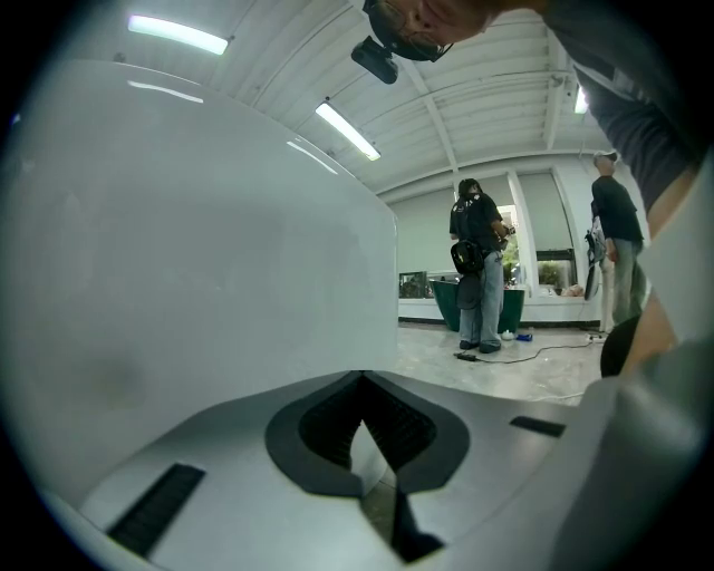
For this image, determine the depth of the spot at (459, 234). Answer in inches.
53.1 in
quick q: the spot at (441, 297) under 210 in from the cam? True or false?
true
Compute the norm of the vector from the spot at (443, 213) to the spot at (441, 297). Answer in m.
1.801 m
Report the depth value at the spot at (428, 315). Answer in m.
2.772 m
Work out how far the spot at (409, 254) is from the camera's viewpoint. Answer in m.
3.273 m
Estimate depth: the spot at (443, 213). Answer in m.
2.884 m
